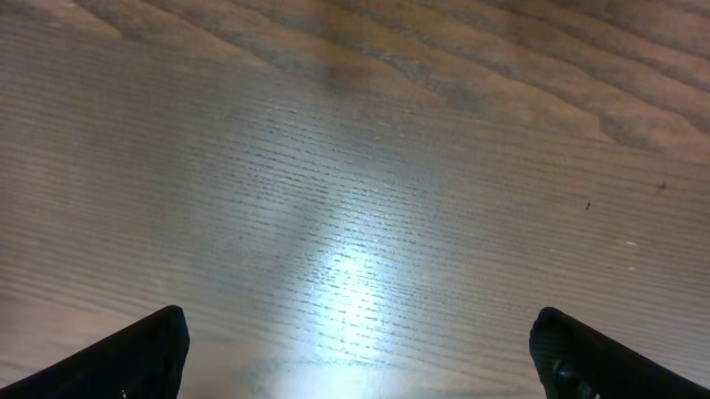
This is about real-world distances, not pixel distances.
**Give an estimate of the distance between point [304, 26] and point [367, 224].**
109 mm

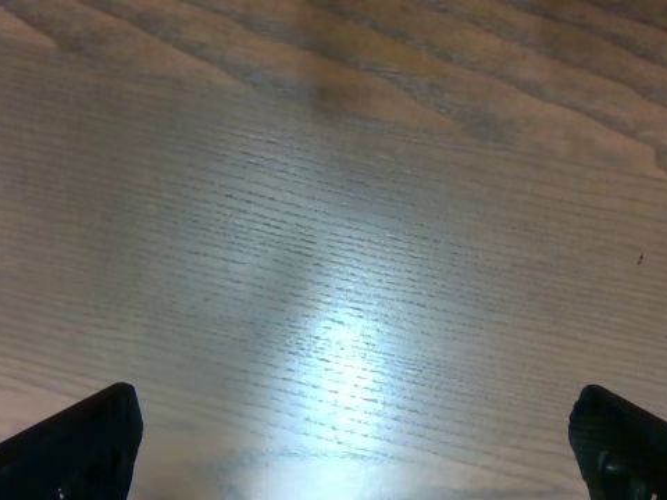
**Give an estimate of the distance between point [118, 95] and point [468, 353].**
195 mm

